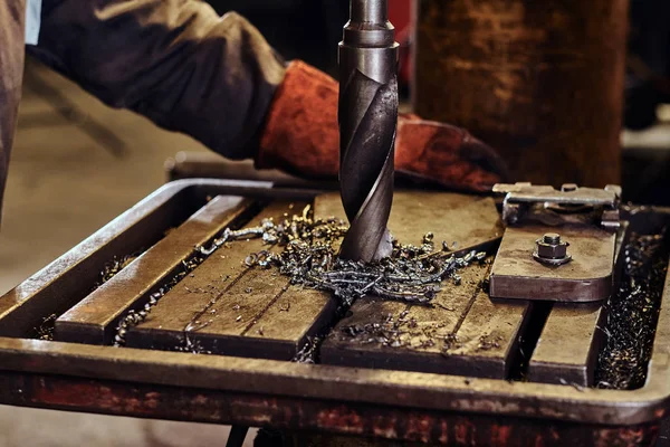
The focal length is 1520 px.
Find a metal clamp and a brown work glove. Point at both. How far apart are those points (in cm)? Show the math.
Metal clamp: pixel (561, 203), depth: about 153.2 cm
Brown work glove: pixel (319, 138), depth: about 167.6 cm
Gap across the image: about 25.5 cm
Depth gap = 167.6 - 153.2 = 14.4 cm
Total distance = sqrt(gap across the image^2 + depth gap^2) = sqrt(25.5^2 + 14.4^2) = 29.3 cm
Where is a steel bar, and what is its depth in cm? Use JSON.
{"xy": [145, 273], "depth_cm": 142.6}
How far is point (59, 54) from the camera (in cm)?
166.2
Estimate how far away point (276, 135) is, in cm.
168.0
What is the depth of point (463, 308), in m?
1.33
